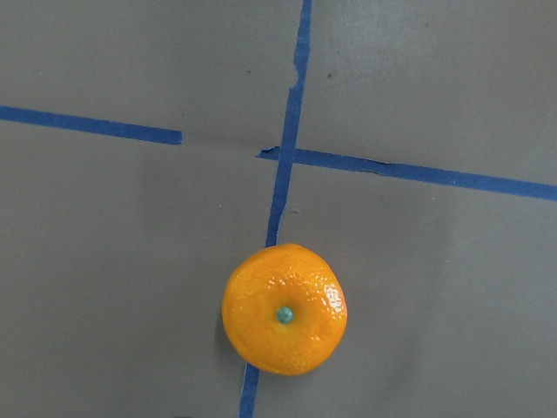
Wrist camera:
<question>Width of the orange at (x=285, y=313) greater than 5 inches?</question>
<answer>no</answer>
